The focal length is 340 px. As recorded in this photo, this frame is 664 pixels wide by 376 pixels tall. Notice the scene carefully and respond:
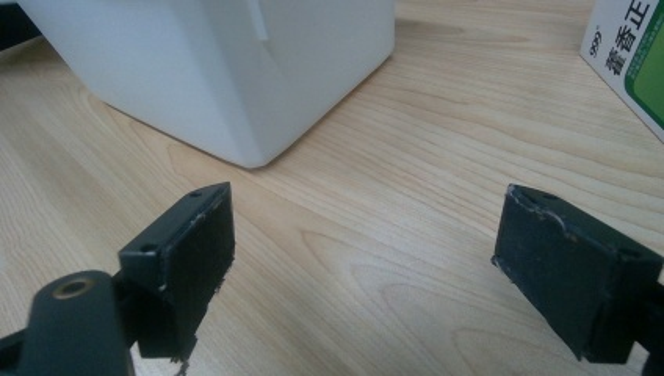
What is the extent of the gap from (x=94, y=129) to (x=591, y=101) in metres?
0.34

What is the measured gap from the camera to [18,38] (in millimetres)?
441

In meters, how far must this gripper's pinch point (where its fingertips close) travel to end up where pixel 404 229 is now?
0.05

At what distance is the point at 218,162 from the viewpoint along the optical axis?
207 millimetres

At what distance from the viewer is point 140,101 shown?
0.21 metres

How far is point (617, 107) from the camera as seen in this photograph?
185 mm

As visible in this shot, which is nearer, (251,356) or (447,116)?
(251,356)

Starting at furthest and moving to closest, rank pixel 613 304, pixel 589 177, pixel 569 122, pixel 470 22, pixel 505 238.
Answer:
pixel 470 22 > pixel 569 122 > pixel 589 177 > pixel 505 238 > pixel 613 304

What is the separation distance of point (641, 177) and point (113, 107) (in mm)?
350

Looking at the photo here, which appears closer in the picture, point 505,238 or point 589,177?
point 505,238

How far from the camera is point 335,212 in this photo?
16.5 cm

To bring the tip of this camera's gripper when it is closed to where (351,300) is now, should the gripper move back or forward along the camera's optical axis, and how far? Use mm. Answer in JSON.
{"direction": "forward", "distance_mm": 21}

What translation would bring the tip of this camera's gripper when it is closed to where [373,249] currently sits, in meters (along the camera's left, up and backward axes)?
(-0.009, -0.020, -0.035)

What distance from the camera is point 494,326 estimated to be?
118mm

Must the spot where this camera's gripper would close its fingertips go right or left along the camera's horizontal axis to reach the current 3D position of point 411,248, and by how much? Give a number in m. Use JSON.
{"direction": "right", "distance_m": 0.025}

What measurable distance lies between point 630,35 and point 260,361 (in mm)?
237

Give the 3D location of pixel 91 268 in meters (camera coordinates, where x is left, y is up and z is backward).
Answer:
(0.117, -0.039, -0.165)

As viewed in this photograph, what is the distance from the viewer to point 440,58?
251 mm

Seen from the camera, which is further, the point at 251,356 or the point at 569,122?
the point at 569,122

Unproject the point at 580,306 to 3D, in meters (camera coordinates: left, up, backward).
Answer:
(-0.051, -0.024, -0.069)

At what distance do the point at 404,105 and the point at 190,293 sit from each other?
0.592 ft

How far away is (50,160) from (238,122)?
0.561ft

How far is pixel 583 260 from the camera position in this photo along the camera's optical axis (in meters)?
0.07

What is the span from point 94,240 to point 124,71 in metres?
0.10

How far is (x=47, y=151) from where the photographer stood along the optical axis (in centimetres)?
24.8

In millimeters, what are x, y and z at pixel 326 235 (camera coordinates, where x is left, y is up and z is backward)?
(2, -22, -156)

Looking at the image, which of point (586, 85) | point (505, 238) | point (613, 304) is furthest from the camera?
point (586, 85)
